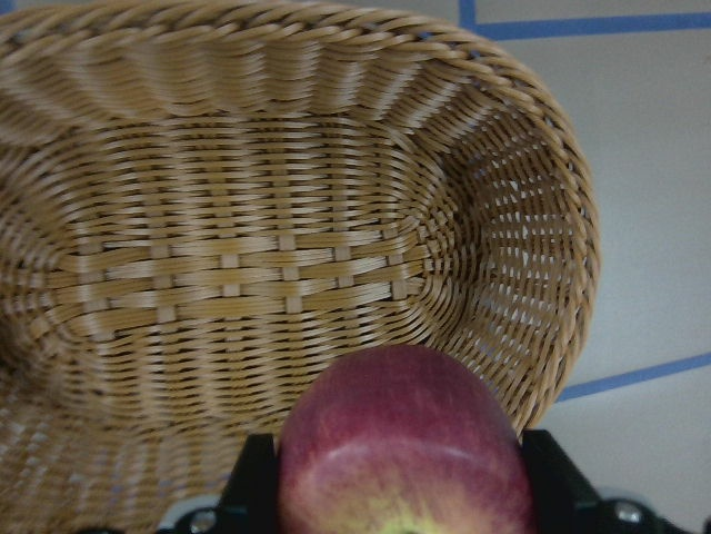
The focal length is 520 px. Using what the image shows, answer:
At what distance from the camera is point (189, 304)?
280 millimetres

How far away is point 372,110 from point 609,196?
181 millimetres

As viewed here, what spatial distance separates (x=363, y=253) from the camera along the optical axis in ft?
0.991

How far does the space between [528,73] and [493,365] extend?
0.163 meters

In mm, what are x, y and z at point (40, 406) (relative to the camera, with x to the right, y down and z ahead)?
(-163, 71, 264)

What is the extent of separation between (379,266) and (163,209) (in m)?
0.123

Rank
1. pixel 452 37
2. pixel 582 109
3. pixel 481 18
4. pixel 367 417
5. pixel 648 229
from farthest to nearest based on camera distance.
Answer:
pixel 648 229, pixel 582 109, pixel 481 18, pixel 452 37, pixel 367 417

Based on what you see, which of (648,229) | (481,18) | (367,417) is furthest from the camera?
(648,229)

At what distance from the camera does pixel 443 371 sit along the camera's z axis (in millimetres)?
157

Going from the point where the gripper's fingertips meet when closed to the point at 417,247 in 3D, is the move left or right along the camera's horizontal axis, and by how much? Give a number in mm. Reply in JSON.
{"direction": "right", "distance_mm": 24}

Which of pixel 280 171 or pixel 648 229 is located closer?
pixel 280 171

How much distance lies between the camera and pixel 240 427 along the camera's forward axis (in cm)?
29.8

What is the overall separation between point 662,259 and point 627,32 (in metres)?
0.159

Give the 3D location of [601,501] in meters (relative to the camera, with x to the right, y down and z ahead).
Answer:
(0.052, 0.050, 0.110)

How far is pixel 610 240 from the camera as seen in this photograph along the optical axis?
359 millimetres

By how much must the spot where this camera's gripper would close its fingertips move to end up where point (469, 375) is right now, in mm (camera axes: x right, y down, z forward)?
(23, -23, 3)

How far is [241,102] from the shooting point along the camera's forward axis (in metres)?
0.263

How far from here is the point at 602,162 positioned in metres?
0.345

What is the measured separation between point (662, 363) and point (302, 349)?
280 mm

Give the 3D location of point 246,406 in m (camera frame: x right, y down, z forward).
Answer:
(-0.065, 0.081, 0.300)

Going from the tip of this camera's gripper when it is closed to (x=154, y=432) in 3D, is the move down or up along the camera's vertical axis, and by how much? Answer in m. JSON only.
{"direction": "down", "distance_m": 0.033}

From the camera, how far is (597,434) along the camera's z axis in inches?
15.30

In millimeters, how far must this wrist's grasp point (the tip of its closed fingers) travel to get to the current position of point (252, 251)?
157

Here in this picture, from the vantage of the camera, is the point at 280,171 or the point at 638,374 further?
the point at 638,374

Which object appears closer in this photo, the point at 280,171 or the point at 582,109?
the point at 280,171

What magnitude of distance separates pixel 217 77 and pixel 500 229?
0.179 meters

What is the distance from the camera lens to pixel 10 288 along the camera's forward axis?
10.09 inches
